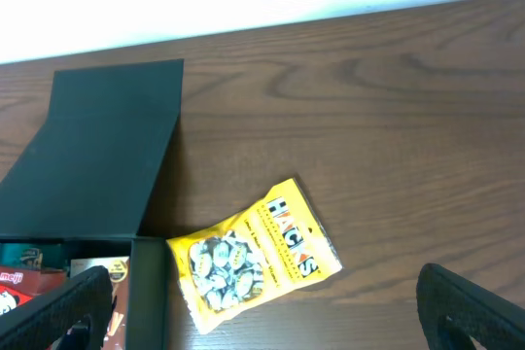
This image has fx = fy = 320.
Operator: If the Hello Panda packet @ (263,254) started tipping sideways toward the red packet @ (13,285), which side of the Hello Panda packet @ (263,254), left or right as the camera sees it, would need a brace? Return JSON.
Robot: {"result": "left"}
Operator: If the red packet @ (13,285) and the Hello Panda packet @ (263,254) traded places, would the red packet @ (13,285) then be on the right or left of the Hello Panda packet @ (263,254) in the photo? Return JSON.
Robot: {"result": "right"}
